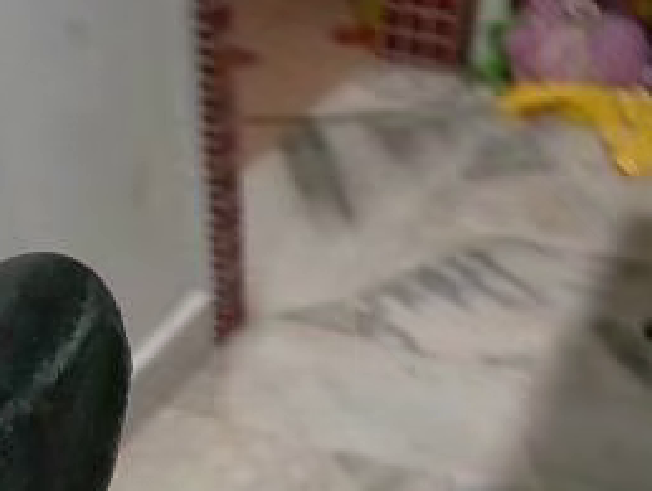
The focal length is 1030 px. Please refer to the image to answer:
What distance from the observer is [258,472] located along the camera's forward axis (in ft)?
3.79

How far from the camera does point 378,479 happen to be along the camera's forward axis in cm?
114.8

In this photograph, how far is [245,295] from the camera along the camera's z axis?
1424 mm

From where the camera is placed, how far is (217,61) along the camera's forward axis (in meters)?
1.15

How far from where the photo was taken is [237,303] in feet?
4.41

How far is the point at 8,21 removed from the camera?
2.957 ft

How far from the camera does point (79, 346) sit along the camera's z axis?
0.293ft

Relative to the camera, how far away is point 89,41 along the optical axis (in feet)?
3.27
